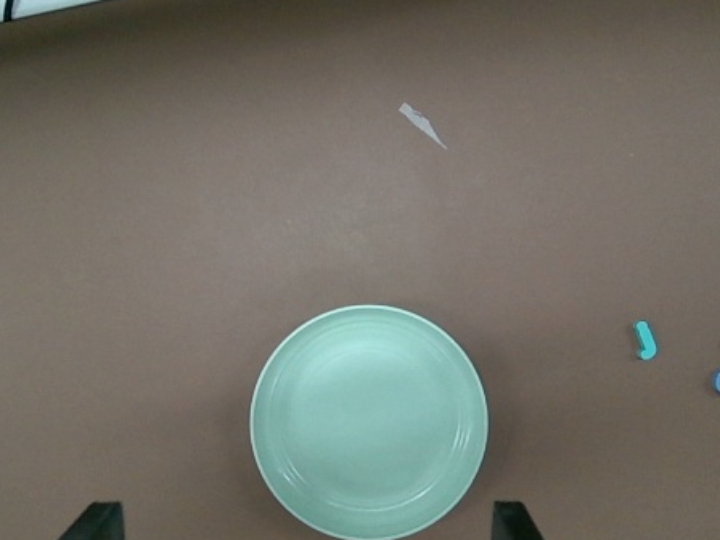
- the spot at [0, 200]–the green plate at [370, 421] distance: 382 millimetres
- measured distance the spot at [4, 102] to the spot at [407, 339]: 416 millimetres
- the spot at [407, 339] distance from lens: 536 millimetres
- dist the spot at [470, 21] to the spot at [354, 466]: 401 millimetres
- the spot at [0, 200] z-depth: 547 millimetres
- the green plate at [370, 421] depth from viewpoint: 538 millimetres
